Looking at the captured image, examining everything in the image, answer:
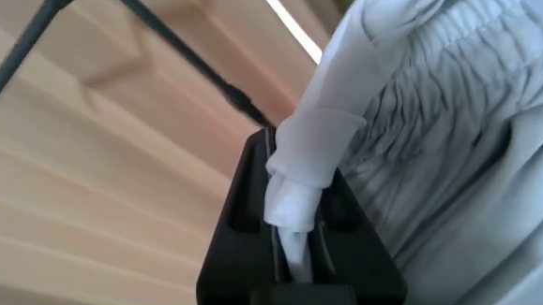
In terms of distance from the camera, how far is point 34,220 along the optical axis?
0.834m

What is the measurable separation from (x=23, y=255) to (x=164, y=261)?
0.443 metres

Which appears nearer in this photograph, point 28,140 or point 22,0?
point 22,0

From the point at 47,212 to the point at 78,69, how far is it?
19.00 inches

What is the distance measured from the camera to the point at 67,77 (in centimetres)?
59.3

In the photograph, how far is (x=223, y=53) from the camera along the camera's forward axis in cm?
69.4

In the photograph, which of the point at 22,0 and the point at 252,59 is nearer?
the point at 22,0

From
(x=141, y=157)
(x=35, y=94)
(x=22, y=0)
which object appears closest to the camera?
(x=22, y=0)

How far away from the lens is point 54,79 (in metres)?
0.603

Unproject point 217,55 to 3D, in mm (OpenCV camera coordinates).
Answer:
(-124, -219, 687)

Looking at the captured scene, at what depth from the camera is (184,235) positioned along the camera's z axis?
3.467 ft

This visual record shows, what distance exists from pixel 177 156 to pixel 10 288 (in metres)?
0.783

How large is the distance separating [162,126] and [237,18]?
30.9cm

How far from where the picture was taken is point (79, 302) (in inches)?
45.73

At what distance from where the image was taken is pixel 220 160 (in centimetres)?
87.1

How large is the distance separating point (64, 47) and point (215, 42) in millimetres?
296

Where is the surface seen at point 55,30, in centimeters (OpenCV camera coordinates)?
(-40.1, -22.8, 54.5)

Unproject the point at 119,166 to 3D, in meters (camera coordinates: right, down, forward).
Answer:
(-0.410, 0.037, 0.803)

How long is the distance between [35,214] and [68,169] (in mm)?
208

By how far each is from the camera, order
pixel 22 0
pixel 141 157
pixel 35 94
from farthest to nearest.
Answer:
pixel 141 157
pixel 35 94
pixel 22 0

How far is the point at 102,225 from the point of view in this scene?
3.019 feet

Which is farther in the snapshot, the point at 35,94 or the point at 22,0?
the point at 35,94

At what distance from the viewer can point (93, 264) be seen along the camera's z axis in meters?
1.029
